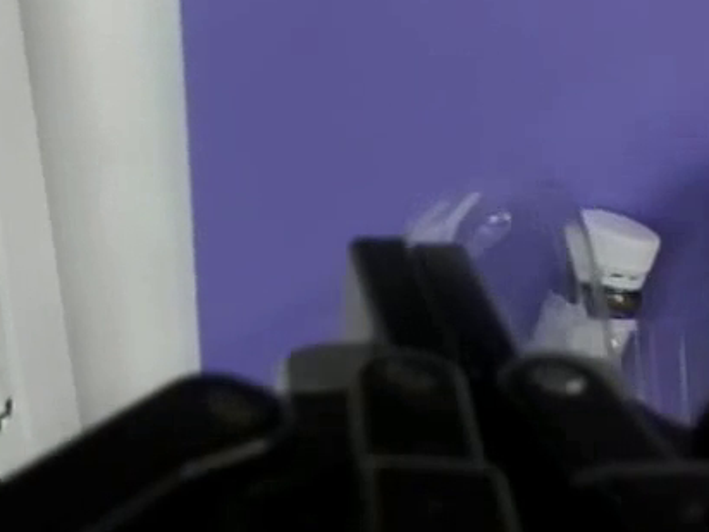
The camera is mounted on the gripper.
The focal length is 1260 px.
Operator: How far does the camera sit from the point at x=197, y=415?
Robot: ~11.8 cm
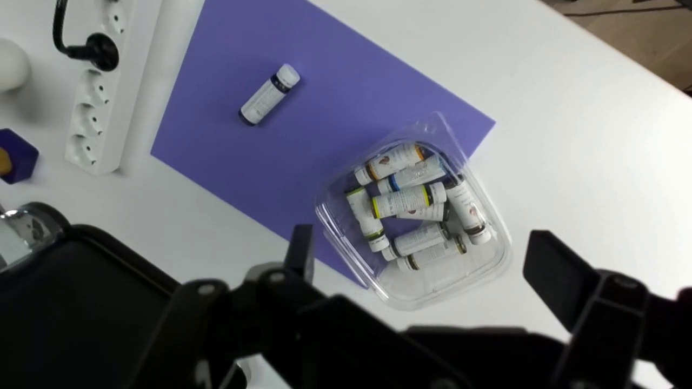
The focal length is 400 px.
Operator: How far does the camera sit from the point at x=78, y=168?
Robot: ~54.2 cm
